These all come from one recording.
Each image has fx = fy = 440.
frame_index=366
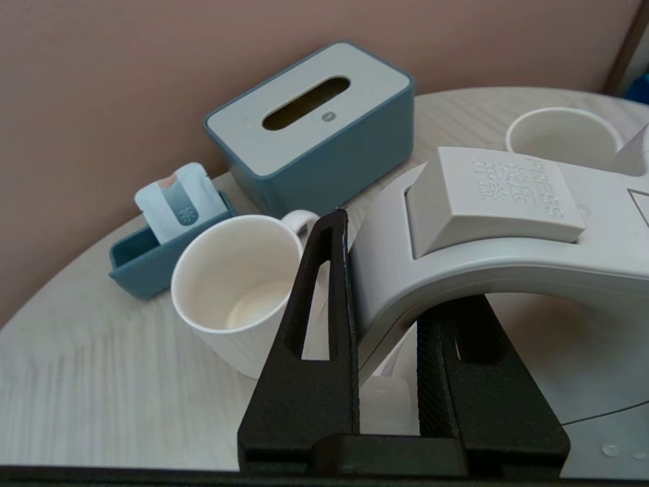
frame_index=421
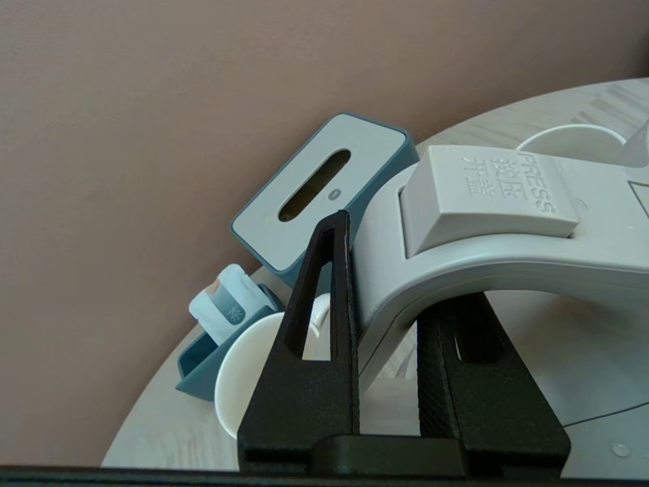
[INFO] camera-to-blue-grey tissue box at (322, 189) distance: 41.5 cm
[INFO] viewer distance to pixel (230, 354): 33.5 cm
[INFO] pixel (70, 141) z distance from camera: 37.8 cm
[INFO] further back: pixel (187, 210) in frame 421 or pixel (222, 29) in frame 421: pixel (187, 210) in frame 421
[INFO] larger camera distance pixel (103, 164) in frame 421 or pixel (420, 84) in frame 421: pixel (420, 84) in frame 421
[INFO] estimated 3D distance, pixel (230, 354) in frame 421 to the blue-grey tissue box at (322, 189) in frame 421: 17.2 cm
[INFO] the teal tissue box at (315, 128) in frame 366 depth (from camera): 38.5 cm
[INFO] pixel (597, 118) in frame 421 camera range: 42.8 cm
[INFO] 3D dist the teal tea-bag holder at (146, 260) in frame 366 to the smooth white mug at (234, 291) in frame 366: 9.1 cm
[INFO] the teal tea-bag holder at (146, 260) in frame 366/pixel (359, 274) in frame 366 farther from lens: the teal tea-bag holder at (146, 260) in frame 366
